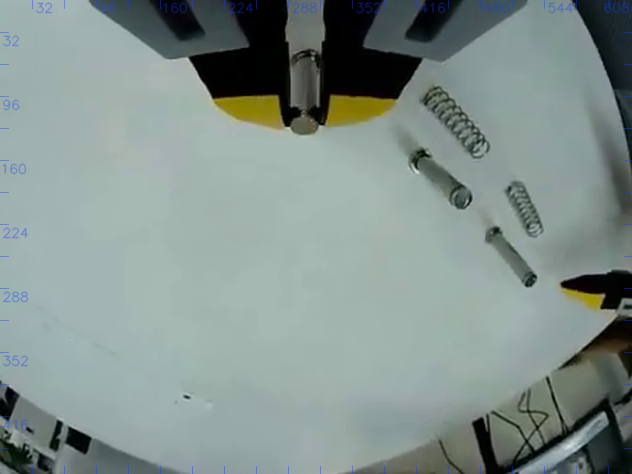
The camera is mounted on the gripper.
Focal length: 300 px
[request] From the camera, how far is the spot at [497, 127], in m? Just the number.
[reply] 0.168
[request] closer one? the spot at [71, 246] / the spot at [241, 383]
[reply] spot at [71, 246]
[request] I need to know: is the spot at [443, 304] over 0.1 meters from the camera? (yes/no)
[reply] Yes
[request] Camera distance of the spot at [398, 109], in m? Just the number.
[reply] 0.164
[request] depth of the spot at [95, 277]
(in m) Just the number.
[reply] 0.224
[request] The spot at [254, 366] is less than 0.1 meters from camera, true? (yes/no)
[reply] No
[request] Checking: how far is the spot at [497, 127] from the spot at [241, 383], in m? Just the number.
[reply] 0.363
